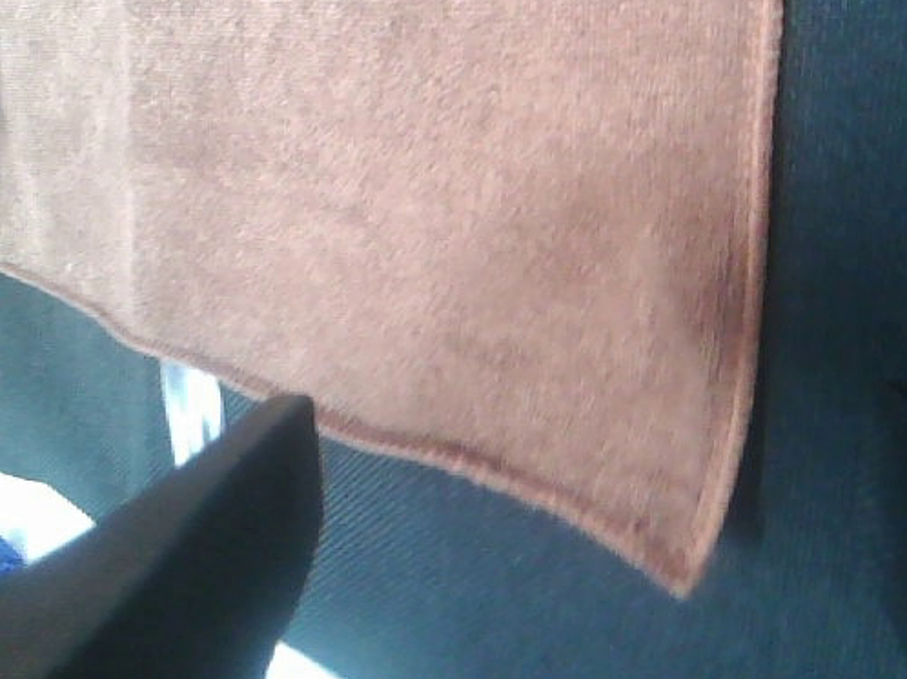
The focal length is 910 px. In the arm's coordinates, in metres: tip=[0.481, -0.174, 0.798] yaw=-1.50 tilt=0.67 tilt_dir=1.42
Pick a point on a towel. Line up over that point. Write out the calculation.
Towel: pixel (438, 124)
Where the gripper would land: (738, 357)
Offset right in the picture ≈ -0.073 m
Offset up in the picture ≈ 0.034 m
Picture right, in the arm's axes = (cos(yaw), sin(yaw)) = (cos(-1.50), sin(-1.50)) = (0.071, -0.997)
Picture up, in the arm's axes = (-sin(yaw), cos(yaw)) = (0.997, 0.071)
Move = offset right * picture right + offset up * picture up = -0.073 * (0.071, -0.997) + 0.034 * (0.997, 0.071) = (0.029, 0.075) m
New position = tip + move = (0.481, -0.174) + (0.029, 0.075) = (0.510, -0.099) m
Distance to move = sqrt(0.029^2 + 0.075^2) = 0.080 m
Lined up before the move (within 0.02 m)? 0.080 >= 0.02, so no
